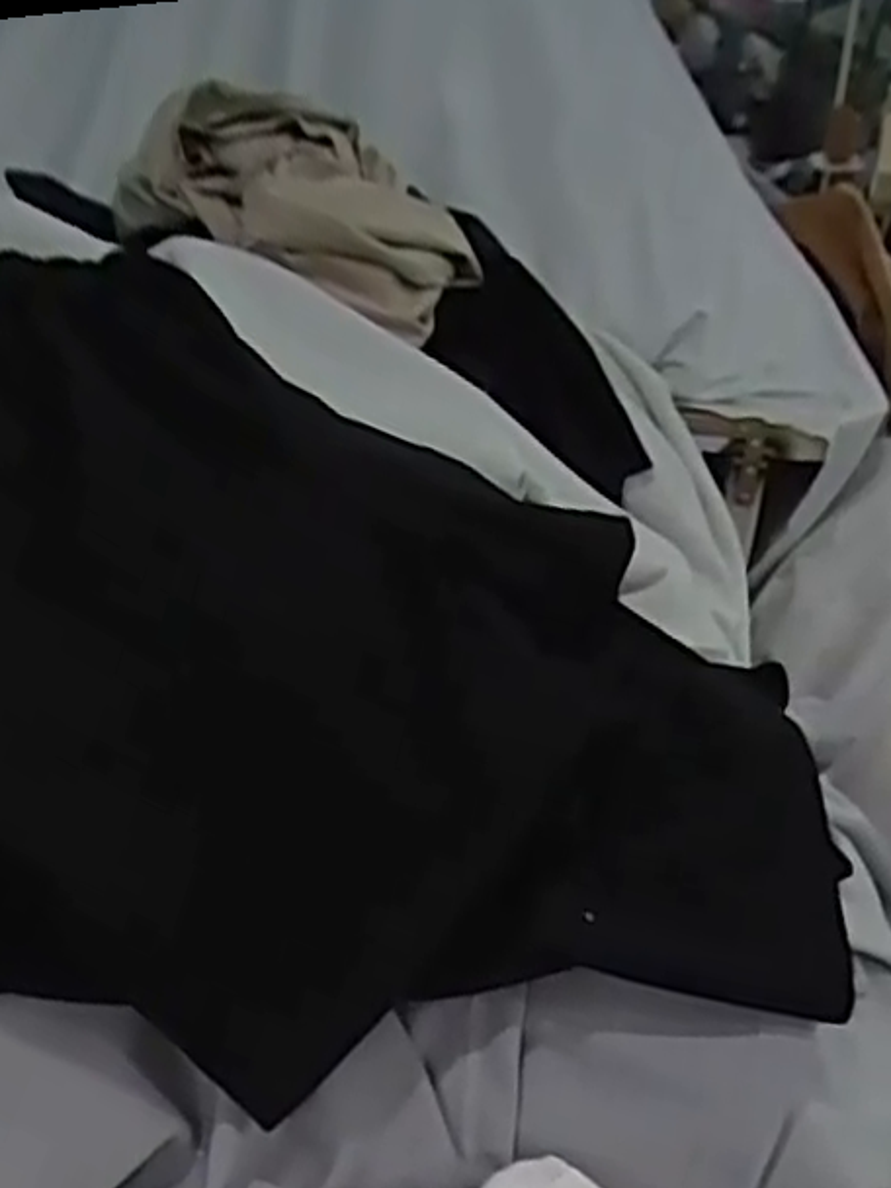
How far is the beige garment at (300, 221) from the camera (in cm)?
109.0
